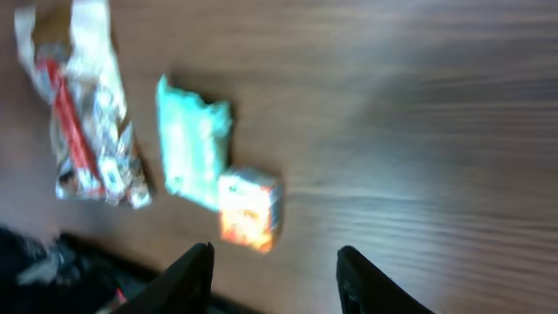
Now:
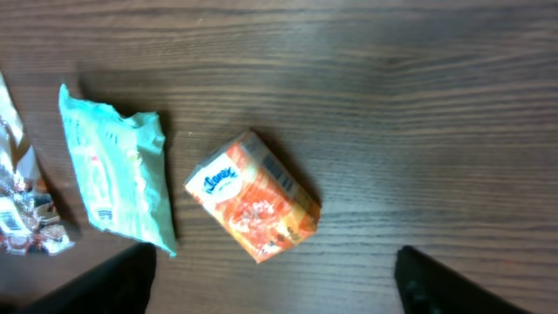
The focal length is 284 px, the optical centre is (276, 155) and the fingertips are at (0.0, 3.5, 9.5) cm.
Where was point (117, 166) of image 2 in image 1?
[194, 143]
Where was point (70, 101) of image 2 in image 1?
[167, 91]
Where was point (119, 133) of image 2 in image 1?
[198, 119]
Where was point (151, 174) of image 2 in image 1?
[217, 151]
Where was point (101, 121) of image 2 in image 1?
[187, 109]
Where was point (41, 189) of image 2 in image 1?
[133, 154]
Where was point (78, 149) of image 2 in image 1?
[168, 126]
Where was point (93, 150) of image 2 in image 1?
[179, 129]
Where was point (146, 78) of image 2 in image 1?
[224, 74]
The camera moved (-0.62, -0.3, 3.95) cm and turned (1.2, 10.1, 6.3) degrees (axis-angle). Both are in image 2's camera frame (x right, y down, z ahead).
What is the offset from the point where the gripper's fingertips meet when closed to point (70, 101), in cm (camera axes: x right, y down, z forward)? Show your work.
Match in image 1: (167, 91)
Lens distortion: small, but there's too little parallax to triangulate reliably
Estimated depth ~ 18.2 cm
Right of the camera ~ -13.4 cm
Down from the camera ~ -3.5 cm
From the fingertips = (right, down, depth) - fingertips = (-13.4, -3.5, 18.2) - (0.0, 3.5, 9.5) = (-13.4, -7.0, 8.7) cm
If I closed now, would that point be between the fingertips? no
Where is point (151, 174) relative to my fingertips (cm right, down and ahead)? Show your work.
Match in image 1: (217, 151)
Lens distortion: small, but there's too little parallax to triangulate reliably
Estimated depth ~ 18.6 cm
Right of the camera = (x - centre x) * depth / focal length = (151 - 276) * 18.6 / 284 = -8.2 cm
Down from the camera = (y - centre y) * depth / focal length = (174 - 155) * 18.6 / 284 = 1.2 cm
From the fingertips = (right, down, depth) - fingertips = (-8.2, 1.2, 18.6) - (0.0, 3.5, 9.5) = (-8.2, -2.3, 9.1) cm
If I closed now, would that point be between the fingertips? no
